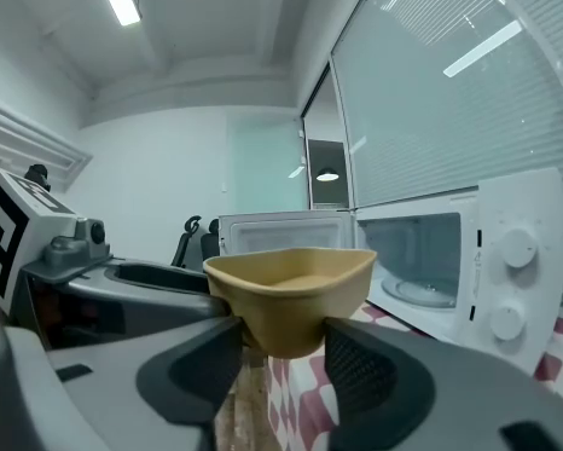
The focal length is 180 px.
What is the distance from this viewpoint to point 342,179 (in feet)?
6.86

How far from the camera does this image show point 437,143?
0.51 metres

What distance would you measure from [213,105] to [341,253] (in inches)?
97.76

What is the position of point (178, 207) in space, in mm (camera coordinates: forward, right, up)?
(1828, -1120, 199)

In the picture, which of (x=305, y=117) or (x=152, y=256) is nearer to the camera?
(x=152, y=256)

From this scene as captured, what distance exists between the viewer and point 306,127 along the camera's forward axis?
2.04 m

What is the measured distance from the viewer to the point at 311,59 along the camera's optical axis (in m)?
1.48

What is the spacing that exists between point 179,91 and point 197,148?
3.141 feet

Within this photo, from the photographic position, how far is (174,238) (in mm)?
1802

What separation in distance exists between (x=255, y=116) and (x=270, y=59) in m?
1.10

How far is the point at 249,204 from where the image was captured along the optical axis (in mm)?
1914

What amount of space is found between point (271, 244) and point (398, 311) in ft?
1.07

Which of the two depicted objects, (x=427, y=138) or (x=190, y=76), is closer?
(x=427, y=138)

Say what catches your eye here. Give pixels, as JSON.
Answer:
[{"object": "container", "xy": [289, 284]}]

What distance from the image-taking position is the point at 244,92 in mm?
2004

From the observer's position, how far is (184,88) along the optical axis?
190.8cm

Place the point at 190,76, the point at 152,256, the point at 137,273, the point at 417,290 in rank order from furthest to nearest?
the point at 190,76
the point at 152,256
the point at 417,290
the point at 137,273

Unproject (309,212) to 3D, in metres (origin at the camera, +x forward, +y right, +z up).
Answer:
(0.456, 0.072, 0.034)
